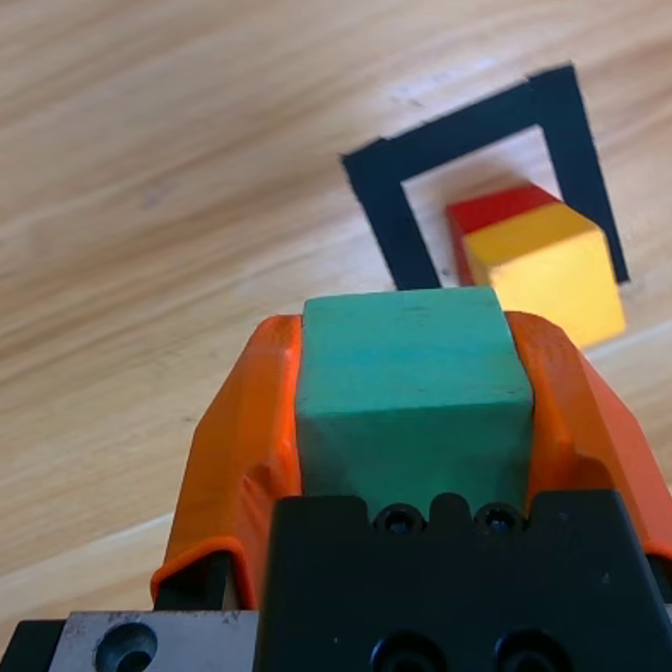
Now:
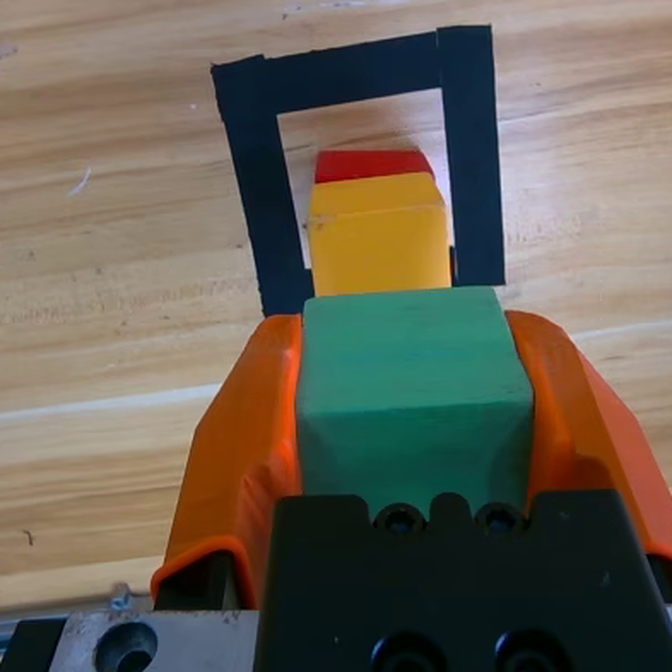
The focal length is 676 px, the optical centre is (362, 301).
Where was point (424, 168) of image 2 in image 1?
[544, 197]
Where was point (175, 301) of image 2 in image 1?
hidden
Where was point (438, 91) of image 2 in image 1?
[538, 129]
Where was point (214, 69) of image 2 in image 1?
[343, 158]
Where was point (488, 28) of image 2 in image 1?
[570, 65]
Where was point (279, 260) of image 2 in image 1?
hidden
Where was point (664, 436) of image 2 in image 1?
out of view
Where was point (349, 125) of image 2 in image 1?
[467, 177]
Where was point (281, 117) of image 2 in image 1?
[405, 183]
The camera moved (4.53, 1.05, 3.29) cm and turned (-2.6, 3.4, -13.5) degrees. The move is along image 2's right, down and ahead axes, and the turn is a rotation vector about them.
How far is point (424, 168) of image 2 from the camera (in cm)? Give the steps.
In image 1: (544, 197)
Lens distortion: small
With the camera's turn undone = (544, 197) rotated by (2.6, -3.4, 13.5) degrees = (526, 208)
Disparity in x = 526 - 424 = 102 px
Pixels from centre = 526 - 362 = 164 px
Depth = (focal length * move right - pixels from centre * move ahead) / disparity = (676 * 4.53 - 164 * 3.29) / 102 = (3062.28 - 539.56) / 102 = 2522.72 / 102 = 24.7 cm
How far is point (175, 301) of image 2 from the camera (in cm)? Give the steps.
In image 1: hidden, so can't triangulate
Depth ~ 27.9 cm
